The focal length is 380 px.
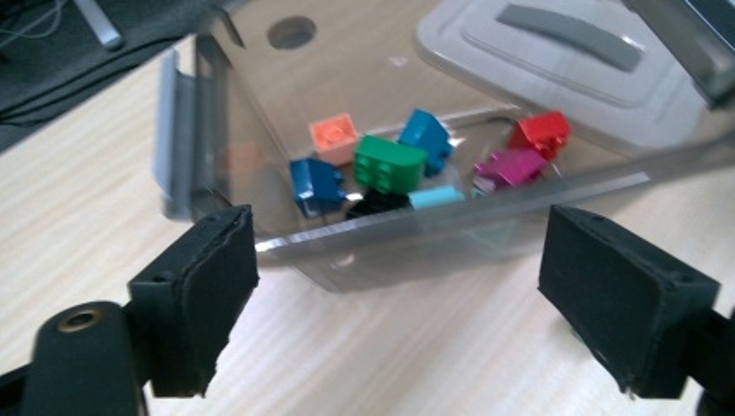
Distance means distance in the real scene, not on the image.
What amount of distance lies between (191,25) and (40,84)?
21.77 inches

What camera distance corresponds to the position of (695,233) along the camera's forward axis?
251mm

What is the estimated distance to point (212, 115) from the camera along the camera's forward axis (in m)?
0.171

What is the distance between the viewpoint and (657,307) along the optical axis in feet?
0.208

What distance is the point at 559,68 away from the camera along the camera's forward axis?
315 millimetres

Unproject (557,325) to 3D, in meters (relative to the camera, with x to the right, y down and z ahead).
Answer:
(0.118, 0.073, 0.233)

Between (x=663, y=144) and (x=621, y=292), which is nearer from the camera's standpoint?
(x=621, y=292)

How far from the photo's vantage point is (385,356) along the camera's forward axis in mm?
234

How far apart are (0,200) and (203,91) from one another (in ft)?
0.907

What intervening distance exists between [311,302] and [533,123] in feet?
0.642

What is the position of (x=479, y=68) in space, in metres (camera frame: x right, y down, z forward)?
(0.097, -0.121, 0.325)

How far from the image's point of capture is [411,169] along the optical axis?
246 millimetres

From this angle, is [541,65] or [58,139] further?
[58,139]

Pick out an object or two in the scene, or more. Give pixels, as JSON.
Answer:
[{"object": "clear bin", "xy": [215, 122]}]

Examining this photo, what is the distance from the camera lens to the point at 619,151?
282mm

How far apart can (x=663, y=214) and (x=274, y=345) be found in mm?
279

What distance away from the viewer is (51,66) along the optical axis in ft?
4.408

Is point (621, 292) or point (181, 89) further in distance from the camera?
point (181, 89)
